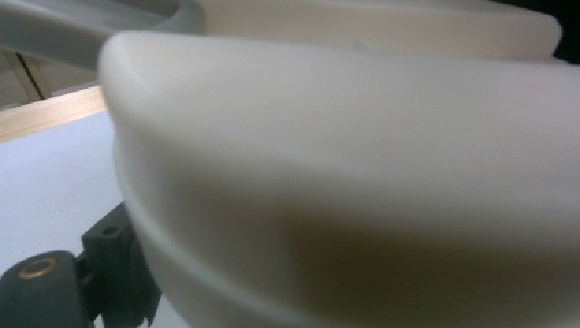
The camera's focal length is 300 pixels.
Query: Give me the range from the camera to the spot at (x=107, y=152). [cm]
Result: I'd estimate 19.8 cm.
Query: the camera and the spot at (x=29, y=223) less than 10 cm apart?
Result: no
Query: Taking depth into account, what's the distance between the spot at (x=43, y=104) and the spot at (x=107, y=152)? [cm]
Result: ~15.5 cm
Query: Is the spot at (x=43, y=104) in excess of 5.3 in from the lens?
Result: yes
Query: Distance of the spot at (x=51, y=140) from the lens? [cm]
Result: Somewhere near 20.6 cm.
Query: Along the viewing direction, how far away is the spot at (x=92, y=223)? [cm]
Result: The depth is 15.3 cm.
